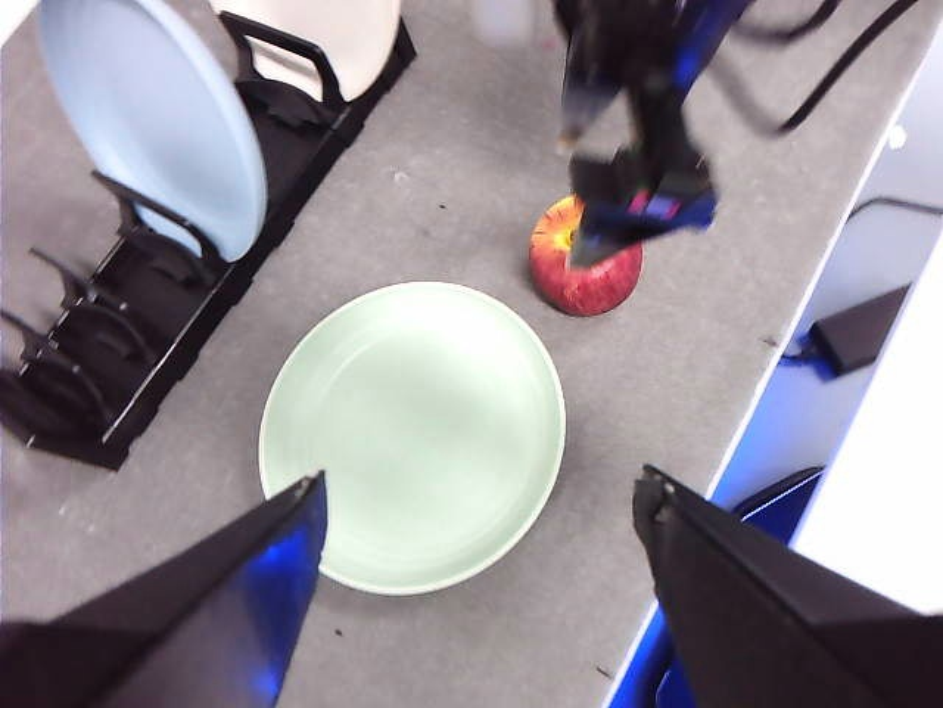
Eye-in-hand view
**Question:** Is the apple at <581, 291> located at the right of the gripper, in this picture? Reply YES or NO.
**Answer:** YES

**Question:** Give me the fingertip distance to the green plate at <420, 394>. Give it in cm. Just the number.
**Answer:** 31.7

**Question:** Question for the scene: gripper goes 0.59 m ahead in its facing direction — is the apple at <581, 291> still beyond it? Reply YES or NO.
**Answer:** NO

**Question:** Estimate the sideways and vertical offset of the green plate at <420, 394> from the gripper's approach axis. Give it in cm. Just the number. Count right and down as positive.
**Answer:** [-4.1, 10.9]

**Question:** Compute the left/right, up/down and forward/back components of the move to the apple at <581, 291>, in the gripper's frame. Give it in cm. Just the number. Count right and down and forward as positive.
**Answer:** [5.9, 3.2, 27.1]

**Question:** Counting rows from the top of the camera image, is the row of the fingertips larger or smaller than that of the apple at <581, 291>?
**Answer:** larger

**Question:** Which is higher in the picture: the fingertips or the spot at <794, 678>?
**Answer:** the fingertips

